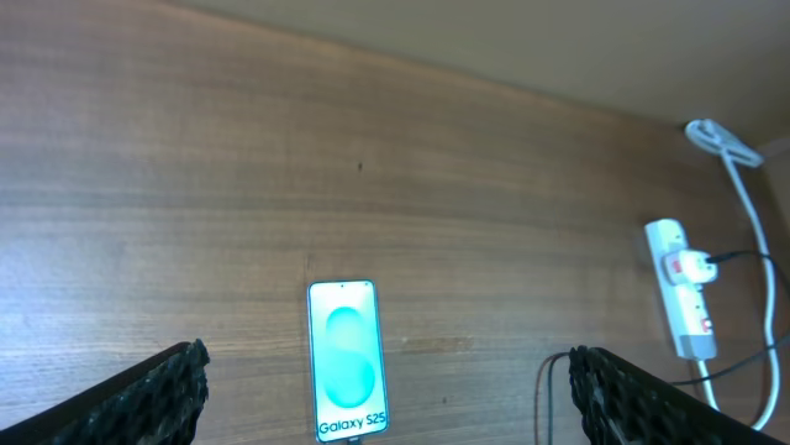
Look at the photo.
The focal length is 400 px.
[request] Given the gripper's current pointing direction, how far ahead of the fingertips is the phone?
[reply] roughly 22 cm
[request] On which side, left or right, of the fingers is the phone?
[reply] left
